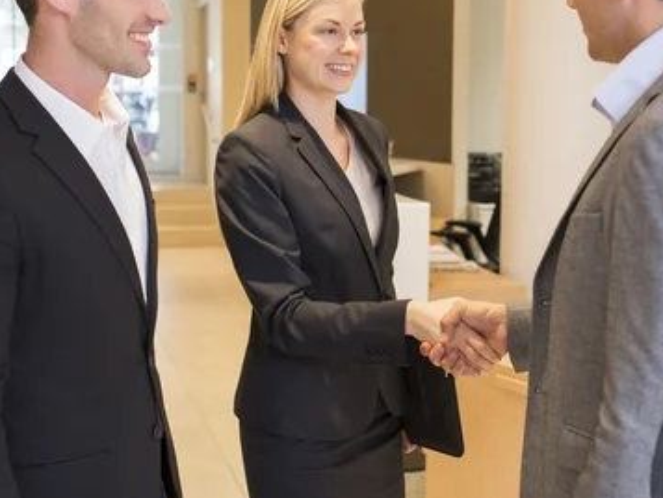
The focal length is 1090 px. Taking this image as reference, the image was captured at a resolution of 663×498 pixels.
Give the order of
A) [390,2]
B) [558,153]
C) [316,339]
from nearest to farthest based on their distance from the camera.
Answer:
[316,339], [558,153], [390,2]

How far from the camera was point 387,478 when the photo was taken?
236 cm

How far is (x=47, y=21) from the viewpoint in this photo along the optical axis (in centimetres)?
166

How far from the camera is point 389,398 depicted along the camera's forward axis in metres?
2.35

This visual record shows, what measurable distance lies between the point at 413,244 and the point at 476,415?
3.60 ft

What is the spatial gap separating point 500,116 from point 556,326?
8.51 m

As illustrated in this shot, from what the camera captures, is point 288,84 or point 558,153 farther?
point 558,153

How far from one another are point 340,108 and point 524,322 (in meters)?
0.74

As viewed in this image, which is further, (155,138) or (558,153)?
(155,138)

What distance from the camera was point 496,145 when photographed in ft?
32.2

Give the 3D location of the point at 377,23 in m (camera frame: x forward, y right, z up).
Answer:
(10.21, 0.44, 2.13)

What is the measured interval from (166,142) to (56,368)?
57.5 feet

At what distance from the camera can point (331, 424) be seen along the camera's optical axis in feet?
7.32

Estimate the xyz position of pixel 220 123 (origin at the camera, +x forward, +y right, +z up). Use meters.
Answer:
(15.34, -1.57, 1.77)

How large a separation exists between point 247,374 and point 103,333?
2.41 ft

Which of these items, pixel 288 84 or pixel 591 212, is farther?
pixel 288 84

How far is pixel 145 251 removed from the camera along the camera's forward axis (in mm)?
1816

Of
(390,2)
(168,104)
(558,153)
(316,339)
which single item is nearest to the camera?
(316,339)

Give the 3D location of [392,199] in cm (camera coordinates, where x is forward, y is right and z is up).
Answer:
(242, 14, 11)

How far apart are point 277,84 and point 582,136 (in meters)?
3.36

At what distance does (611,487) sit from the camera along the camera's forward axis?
129 centimetres

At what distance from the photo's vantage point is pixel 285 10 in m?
2.37

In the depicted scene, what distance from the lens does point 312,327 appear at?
213cm
